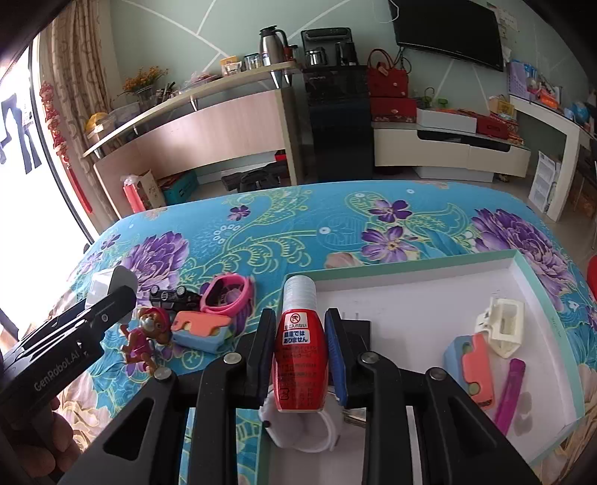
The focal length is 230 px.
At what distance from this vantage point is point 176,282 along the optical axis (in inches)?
11.26

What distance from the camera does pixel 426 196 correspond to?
0.329 meters

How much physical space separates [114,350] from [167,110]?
1693 mm

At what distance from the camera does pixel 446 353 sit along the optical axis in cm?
15.3

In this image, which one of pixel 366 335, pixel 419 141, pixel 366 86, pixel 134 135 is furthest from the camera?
pixel 134 135

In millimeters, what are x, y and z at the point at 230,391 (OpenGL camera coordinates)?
(-22, -45, -64)

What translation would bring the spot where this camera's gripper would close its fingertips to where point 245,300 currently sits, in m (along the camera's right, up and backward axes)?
(-0.059, -0.013, -0.119)

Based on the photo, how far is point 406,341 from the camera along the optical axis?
0.587 feet

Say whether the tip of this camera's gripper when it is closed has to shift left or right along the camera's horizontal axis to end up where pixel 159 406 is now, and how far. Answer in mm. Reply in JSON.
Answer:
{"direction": "left", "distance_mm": 43}

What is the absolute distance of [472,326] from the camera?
0.168 metres

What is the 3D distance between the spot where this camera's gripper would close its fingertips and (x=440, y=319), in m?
0.150

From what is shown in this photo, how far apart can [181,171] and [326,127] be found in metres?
1.091

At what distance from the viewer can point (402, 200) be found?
1.093 ft

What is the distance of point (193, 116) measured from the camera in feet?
3.813

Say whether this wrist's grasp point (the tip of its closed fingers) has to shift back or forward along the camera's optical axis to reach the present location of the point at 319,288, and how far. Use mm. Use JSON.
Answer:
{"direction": "forward", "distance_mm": 108}

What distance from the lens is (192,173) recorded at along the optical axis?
5.258ft

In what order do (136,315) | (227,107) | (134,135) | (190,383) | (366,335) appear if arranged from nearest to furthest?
(190,383), (366,335), (136,315), (227,107), (134,135)

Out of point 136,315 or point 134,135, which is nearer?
point 136,315

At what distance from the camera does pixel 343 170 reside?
1.205m

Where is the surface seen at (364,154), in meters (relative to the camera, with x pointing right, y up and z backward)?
(0.369, 0.562, -1.128)

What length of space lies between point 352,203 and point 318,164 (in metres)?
0.958

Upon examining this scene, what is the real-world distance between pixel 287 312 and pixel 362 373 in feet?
0.178

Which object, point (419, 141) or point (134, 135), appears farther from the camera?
point (134, 135)

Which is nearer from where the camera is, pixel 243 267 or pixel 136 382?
pixel 136 382

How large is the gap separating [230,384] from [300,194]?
14.05 inches

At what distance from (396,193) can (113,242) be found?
61.2cm

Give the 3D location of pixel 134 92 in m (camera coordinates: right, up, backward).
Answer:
(-1.184, 1.198, -1.013)
